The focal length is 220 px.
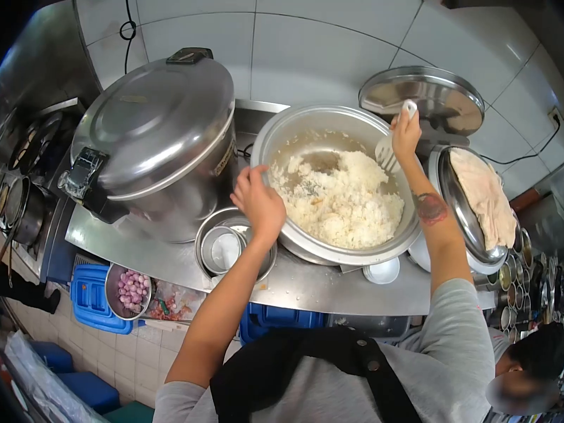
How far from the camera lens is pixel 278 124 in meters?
0.482

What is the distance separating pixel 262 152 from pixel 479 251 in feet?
2.007

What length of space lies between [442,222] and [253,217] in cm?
33.5

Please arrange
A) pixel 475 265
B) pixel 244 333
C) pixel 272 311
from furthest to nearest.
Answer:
pixel 272 311
pixel 244 333
pixel 475 265

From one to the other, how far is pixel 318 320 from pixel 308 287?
0.322 m

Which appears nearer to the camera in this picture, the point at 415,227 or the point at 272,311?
the point at 415,227

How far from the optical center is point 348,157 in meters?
0.593

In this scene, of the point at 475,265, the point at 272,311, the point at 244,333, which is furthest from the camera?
the point at 272,311

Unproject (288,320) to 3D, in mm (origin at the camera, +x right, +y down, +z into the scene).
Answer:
(20, 449, 815)

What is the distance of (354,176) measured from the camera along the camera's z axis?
23.38 inches

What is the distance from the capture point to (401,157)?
40.7 centimetres

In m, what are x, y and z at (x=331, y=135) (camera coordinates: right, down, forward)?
(0.151, -0.235, 0.631)

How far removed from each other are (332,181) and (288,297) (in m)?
0.347

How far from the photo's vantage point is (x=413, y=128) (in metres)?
0.382

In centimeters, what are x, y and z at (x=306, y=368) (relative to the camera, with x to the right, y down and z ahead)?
(2.6, 18.3, 20.5)

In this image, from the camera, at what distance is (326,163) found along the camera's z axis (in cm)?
64.4

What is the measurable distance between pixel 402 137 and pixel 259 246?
368 mm

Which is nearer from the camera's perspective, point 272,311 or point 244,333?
point 244,333

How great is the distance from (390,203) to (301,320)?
59.6cm

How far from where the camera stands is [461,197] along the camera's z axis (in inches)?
16.34

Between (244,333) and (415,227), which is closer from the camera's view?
(415,227)

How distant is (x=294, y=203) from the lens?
1.823 feet

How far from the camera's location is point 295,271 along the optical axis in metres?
0.612
